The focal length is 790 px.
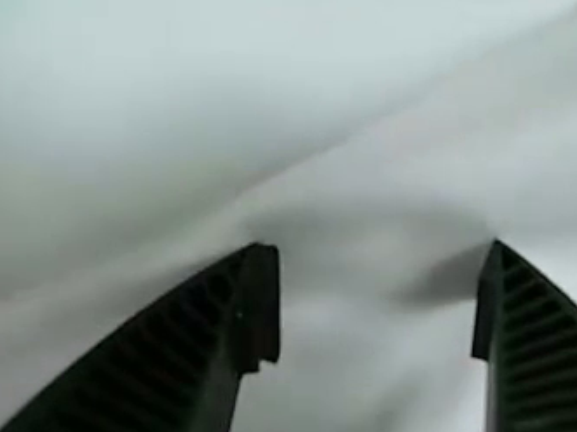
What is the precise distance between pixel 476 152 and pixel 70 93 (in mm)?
83

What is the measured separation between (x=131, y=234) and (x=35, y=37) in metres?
0.045

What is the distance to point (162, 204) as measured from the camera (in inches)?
6.39

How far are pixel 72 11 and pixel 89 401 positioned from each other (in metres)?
0.072

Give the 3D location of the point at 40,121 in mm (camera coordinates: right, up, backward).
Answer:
(-47, 18, -150)

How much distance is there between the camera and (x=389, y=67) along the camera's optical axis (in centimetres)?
14.8

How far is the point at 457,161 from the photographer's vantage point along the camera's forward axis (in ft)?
0.542

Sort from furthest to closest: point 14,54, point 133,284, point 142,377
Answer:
point 133,284
point 14,54
point 142,377

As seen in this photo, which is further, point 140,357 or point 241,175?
point 241,175

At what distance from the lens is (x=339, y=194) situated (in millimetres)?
167

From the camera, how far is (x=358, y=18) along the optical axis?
0.471 feet

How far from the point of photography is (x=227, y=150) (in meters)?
0.155

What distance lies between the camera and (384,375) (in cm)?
17.2

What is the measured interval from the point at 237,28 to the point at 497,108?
0.058 m

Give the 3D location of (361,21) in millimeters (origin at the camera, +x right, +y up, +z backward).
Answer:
(14, 36, -144)

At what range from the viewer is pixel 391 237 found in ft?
0.560

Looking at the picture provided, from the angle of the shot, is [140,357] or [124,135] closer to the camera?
[140,357]
